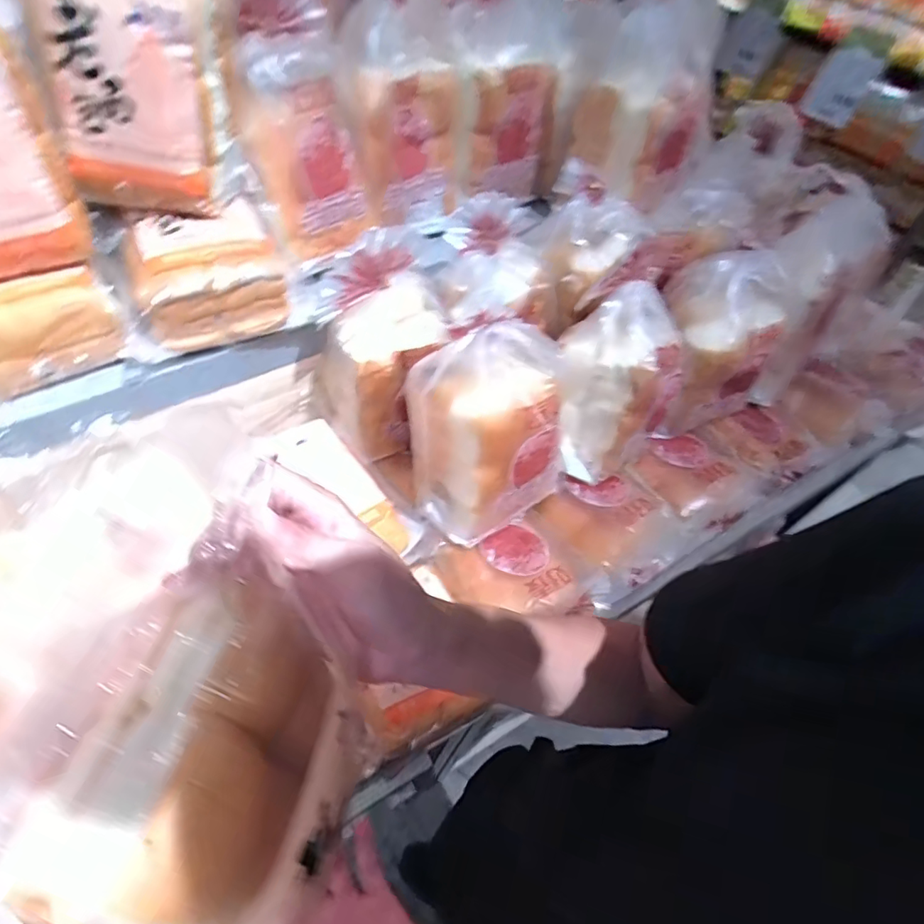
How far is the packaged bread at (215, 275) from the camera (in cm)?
55.3
